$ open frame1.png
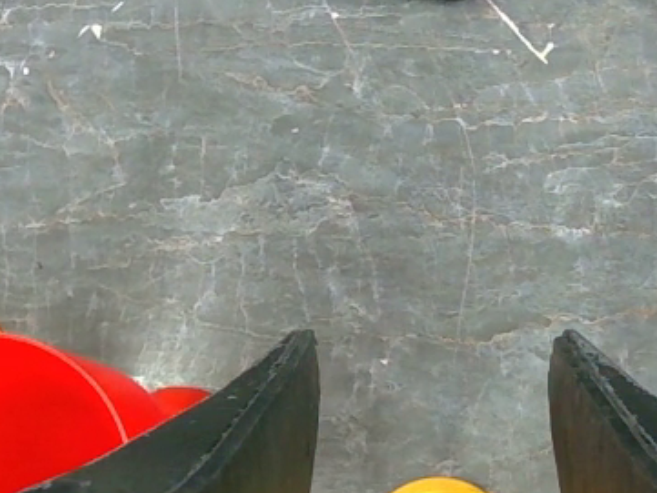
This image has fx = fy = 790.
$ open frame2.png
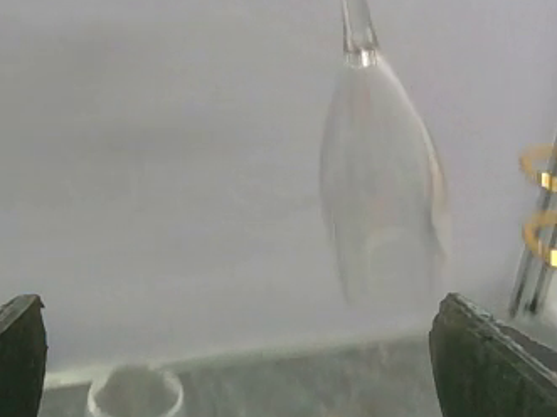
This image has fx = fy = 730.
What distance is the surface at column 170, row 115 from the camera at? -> 710 millimeters
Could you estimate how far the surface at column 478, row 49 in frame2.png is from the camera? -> 789 millimeters
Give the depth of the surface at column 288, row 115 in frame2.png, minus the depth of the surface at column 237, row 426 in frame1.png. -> 652 millimeters
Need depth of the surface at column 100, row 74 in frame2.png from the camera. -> 671 millimeters
